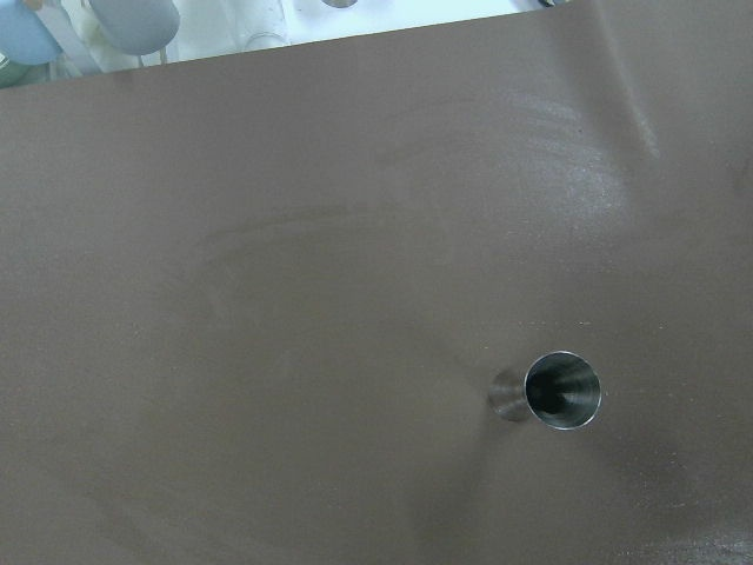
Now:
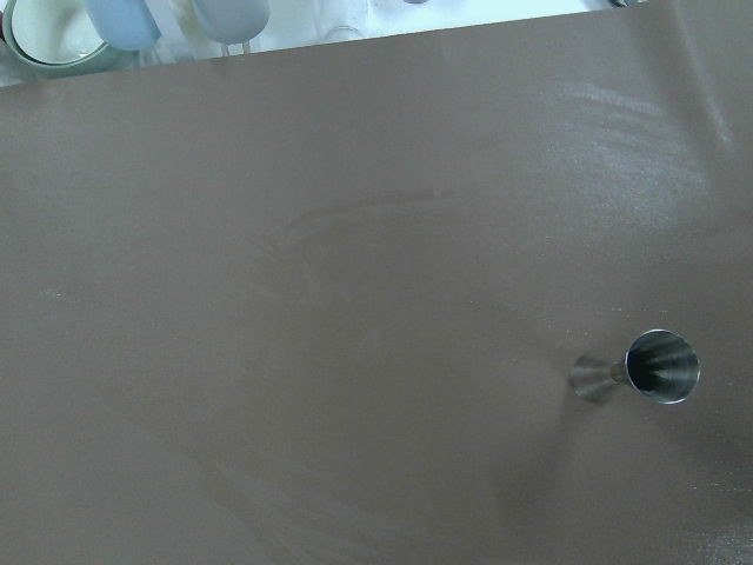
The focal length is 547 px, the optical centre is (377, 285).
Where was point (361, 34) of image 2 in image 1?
[283, 41]
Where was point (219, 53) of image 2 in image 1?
[133, 64]
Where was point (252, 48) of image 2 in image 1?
[169, 58]
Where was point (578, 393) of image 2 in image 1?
[497, 412]
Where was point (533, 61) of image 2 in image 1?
[450, 68]
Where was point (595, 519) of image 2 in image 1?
[516, 544]
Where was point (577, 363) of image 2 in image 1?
[495, 380]
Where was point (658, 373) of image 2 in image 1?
[564, 395]
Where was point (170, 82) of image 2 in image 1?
[70, 99]
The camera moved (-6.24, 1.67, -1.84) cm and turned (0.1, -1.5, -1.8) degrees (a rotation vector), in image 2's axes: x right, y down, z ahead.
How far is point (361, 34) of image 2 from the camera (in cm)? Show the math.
In image 1: (283, 41)
Lens distortion: small
Without the rotation = (283, 41) rotated by (-0.1, 1.5, 1.8) degrees = (305, 41)
Shift in x = 305 - 361 = -56 px
Pixels from centre = 305 - 377 = -72 px
Depth = (focal length * move right - pixels from centre * move ahead) / shift = (547 * (-6.24) - (-72) * (-1.84)) / (-56) = (-3413.28 - 132.48) / (-56) = -3545.76 / (-56) = 63.3 cm
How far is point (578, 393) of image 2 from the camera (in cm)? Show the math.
In image 1: (497, 412)
Lens distortion: small
Without the rotation = (497, 412) rotated by (-0.1, 1.5, 1.8) degrees = (508, 418)
Shift in x = 508 - 578 = -70 px
Pixels from centre = 508 - 377 = 131 px
Depth = (focal length * move right - pixels from centre * move ahead) / shift = (547 * (-6.24) - 131 * (-1.84)) / (-70) = (-3413.28 - (-241.04)) / (-70) = -3172.24 / (-70) = 45.3 cm
